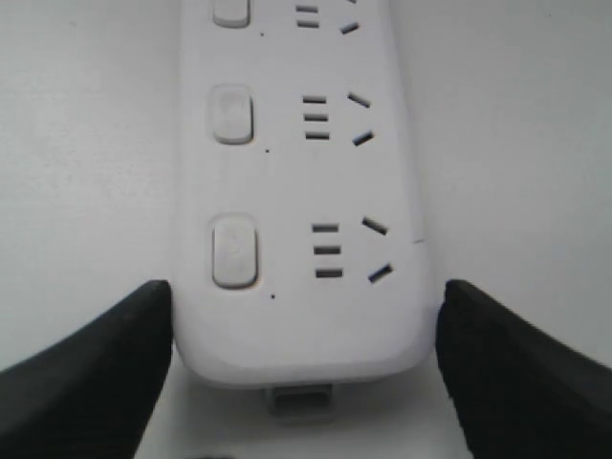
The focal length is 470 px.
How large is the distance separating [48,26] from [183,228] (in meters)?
0.11

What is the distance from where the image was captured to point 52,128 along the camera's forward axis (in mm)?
162

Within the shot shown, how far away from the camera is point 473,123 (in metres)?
0.18

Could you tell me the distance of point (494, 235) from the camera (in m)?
0.17

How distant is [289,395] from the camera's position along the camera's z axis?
0.14 metres

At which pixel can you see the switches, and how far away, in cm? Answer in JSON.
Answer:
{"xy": [235, 251], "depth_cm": 12.4}

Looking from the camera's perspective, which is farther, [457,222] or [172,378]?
[457,222]

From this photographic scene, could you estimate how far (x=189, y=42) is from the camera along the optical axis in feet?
0.49

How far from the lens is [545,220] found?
173 millimetres

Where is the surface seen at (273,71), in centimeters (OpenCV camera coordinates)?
(-1.0, -4.3, 14.8)

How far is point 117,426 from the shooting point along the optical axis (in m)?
0.09

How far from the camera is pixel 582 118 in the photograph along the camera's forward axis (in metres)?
0.19

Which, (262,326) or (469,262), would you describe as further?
(469,262)

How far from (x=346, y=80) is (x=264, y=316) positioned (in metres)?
0.08

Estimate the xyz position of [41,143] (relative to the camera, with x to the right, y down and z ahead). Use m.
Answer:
(-0.088, -0.022, 0.159)

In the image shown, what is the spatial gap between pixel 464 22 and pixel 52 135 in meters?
0.17

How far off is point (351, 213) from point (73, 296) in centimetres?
8.7

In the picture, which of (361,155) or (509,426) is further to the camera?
(361,155)
